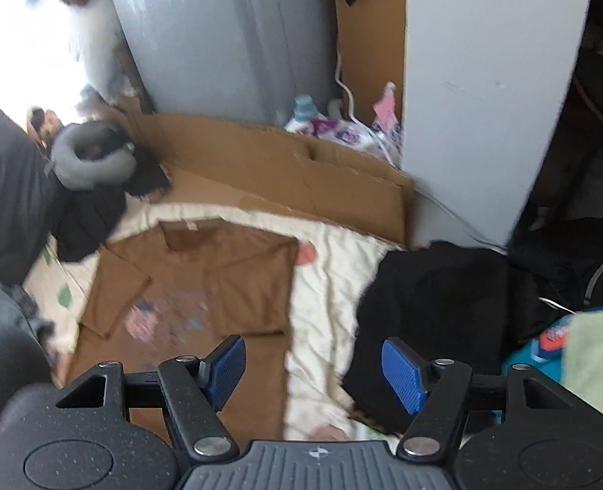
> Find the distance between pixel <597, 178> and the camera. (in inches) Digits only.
21.9
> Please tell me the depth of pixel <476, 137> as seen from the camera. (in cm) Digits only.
50.3
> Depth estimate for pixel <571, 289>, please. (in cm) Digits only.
53.6
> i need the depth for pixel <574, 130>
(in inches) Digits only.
22.1
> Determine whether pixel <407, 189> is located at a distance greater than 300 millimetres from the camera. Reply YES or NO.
YES
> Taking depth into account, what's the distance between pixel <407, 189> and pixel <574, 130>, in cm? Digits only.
41.2
